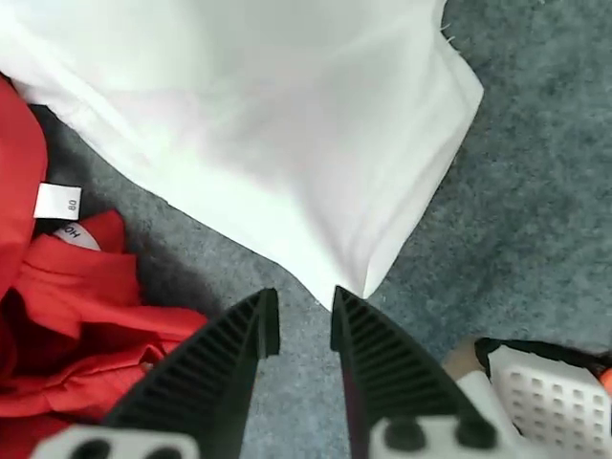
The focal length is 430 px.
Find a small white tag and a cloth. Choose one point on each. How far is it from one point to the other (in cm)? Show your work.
Small white tag: pixel (58, 201), depth ≈ 17.8 cm
Cloth: pixel (300, 124), depth ≈ 18.4 cm
Gap in the image plane ≈ 10.5 cm
Depth gap = 18.4 - 17.8 = 0.6 cm
Total distance = √(gap in the image plane² + depth gap²) = √(10.5² + 0.6²) = 10.5 cm
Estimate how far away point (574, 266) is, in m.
0.203
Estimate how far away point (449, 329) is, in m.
0.216
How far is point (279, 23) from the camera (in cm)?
17.1
